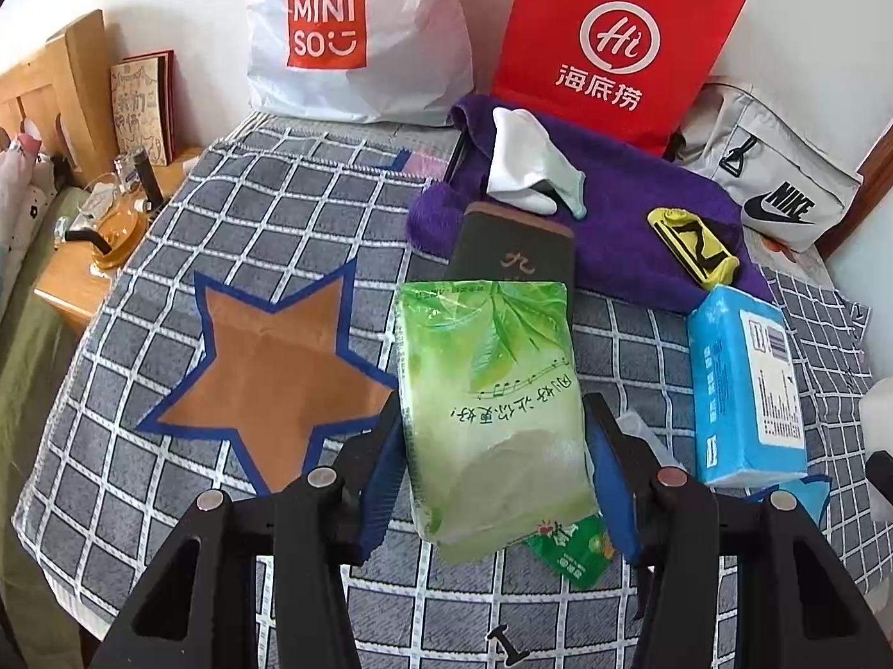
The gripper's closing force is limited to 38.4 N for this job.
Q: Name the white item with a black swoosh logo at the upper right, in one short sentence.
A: It is a white Nike bag.
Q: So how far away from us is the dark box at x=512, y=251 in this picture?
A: The dark box at x=512, y=251 appears at a camera distance of 24.5 cm.
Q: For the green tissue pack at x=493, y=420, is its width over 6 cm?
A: No
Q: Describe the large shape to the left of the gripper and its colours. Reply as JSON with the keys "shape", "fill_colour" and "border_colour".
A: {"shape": "star", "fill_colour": "brown", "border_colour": "blue"}
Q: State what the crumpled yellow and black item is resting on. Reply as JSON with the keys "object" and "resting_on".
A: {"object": "yellow and black item", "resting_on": "purple cloth"}
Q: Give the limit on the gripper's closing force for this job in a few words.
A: 38.4 N
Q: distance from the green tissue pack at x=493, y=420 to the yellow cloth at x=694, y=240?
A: The real-world distance between the green tissue pack at x=493, y=420 and the yellow cloth at x=694, y=240 is approximately 36.3 cm.
